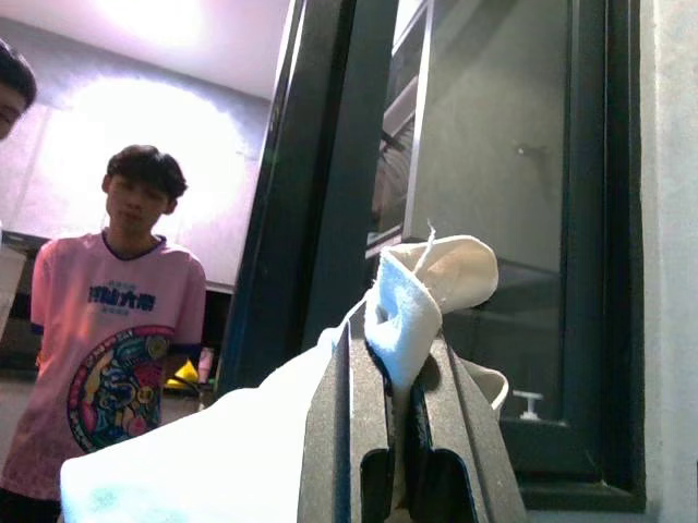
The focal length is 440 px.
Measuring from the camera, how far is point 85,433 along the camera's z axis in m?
0.958

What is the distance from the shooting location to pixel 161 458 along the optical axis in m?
0.111

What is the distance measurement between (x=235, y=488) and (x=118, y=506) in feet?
0.107

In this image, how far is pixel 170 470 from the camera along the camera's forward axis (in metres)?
0.106

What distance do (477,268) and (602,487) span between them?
79.1 cm

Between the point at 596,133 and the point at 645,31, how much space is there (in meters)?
0.281

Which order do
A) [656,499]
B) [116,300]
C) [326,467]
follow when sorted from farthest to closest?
[116,300] → [656,499] → [326,467]

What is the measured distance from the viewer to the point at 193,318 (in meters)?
1.068

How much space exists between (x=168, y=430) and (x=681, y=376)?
851 mm

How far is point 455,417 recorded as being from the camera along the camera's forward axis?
0.074 meters

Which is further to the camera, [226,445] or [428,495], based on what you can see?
[226,445]

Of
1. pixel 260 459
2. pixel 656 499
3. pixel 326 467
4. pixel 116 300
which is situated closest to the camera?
pixel 326 467

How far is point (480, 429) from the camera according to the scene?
2.88 inches

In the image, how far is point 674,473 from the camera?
0.684m

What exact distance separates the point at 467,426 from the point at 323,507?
0.027 metres

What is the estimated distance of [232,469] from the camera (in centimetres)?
9.8

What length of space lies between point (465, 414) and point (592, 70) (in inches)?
40.39

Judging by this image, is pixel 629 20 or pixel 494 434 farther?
pixel 629 20

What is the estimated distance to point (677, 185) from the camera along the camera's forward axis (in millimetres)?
830

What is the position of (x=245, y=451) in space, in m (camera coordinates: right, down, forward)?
(-0.024, 0.045, 0.102)

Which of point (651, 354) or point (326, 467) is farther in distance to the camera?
point (651, 354)

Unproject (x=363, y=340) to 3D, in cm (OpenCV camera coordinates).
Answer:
(0.3, 1.6, 8.5)

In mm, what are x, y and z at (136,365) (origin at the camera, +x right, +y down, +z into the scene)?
(-480, 247, 998)
